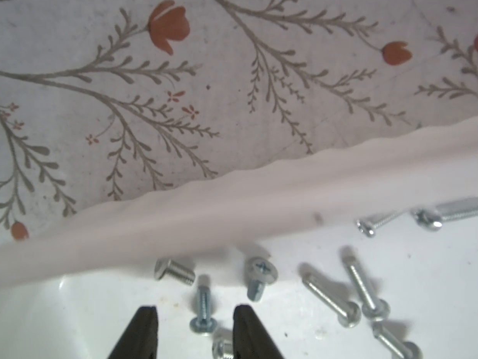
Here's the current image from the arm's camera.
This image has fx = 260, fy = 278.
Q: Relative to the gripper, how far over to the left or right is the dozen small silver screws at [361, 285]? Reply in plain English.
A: It comes to 0.06 m right.
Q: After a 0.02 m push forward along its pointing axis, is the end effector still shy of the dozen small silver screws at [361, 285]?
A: No
